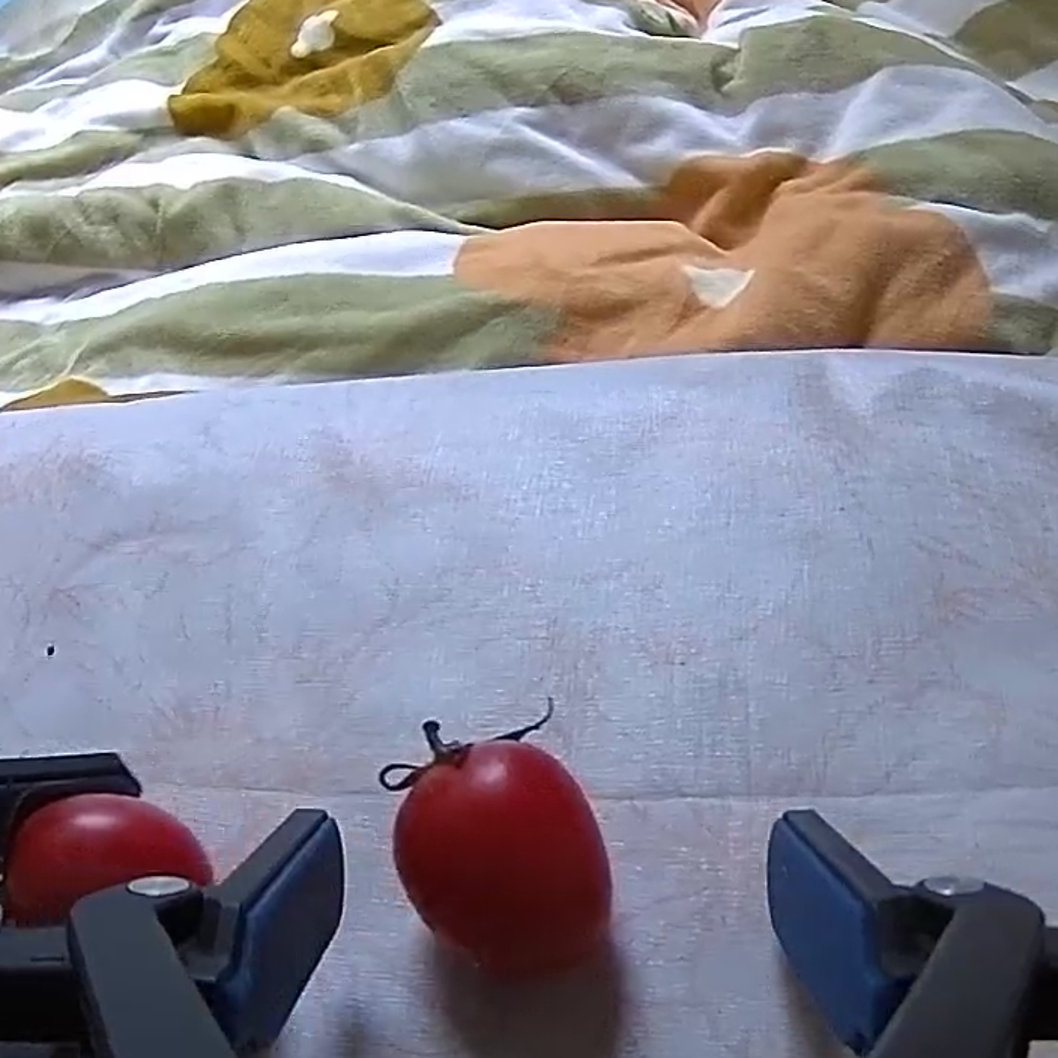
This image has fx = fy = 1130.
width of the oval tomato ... 3.1 cm
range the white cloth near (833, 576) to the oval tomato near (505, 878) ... 9.0 cm
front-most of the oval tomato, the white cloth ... the oval tomato
